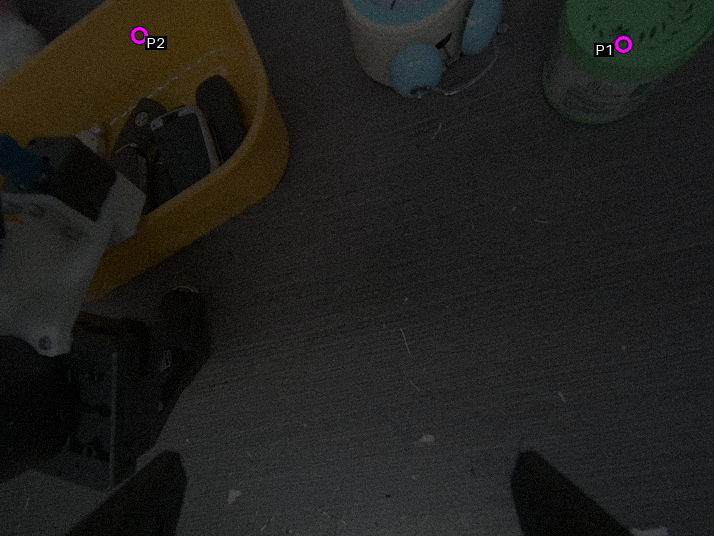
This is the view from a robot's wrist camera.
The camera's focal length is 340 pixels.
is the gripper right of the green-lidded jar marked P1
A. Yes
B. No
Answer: B
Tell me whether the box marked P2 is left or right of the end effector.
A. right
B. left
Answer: B
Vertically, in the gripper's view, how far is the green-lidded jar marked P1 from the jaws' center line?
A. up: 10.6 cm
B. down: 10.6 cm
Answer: A
